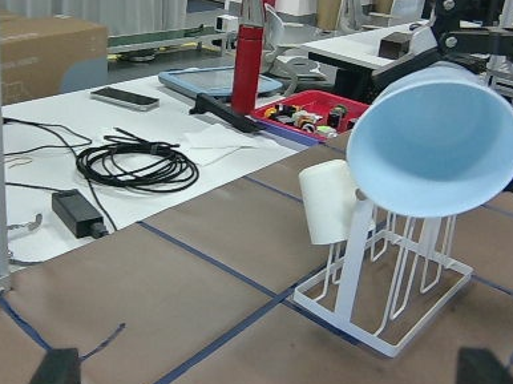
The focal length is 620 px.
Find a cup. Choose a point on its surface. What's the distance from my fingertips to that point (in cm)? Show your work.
Where the fingertips would meet: at (274, 360), depth ~ 16.0 cm
Cup: at (437, 144), depth ~ 37.0 cm
Ahead = object depth - fingertip depth = 37.0 - 16.0 = 21.0 cm
Right of the fingertips ~ 11.5 cm
Down from the fingertips ~ -5.5 cm
Total distance = sqrt(ahead**2 + right**2 + down**2) = sqrt(21.0**2 + 11.5**2 + (-5.5)**2) = 24.6 cm
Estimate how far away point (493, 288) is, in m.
0.67
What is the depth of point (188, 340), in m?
0.55
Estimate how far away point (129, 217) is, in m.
0.76
